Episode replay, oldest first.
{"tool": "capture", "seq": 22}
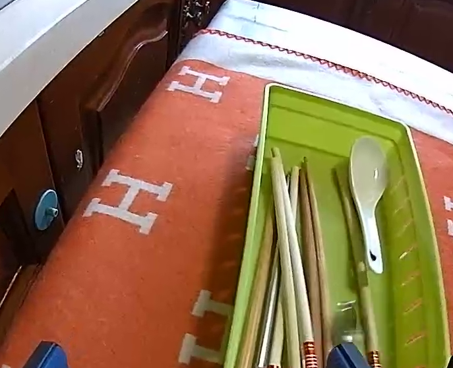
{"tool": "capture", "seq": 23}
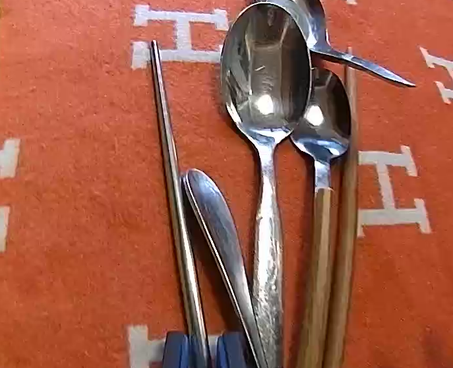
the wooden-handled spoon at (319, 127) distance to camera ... 16 centimetres
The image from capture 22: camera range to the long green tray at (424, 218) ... 24 centimetres
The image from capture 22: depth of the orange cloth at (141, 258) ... 23 centimetres
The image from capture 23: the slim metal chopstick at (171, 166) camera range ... 15 centimetres
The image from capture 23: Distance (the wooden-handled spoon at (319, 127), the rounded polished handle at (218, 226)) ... 6 centimetres
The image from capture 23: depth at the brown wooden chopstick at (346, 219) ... 15 centimetres
